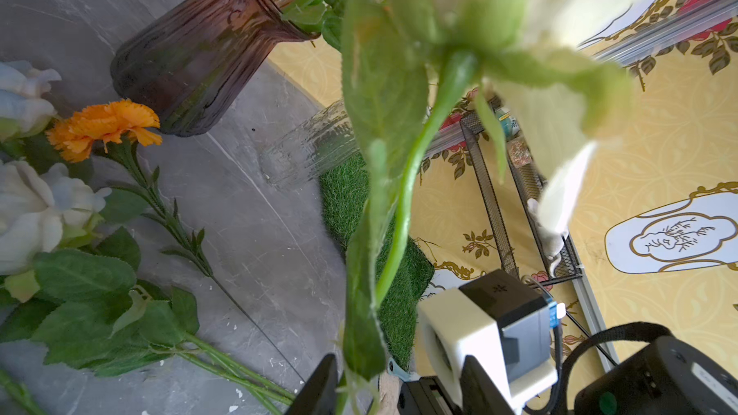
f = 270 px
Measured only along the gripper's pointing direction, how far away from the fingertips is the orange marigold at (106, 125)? 183mm.
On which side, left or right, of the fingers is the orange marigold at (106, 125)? Left.
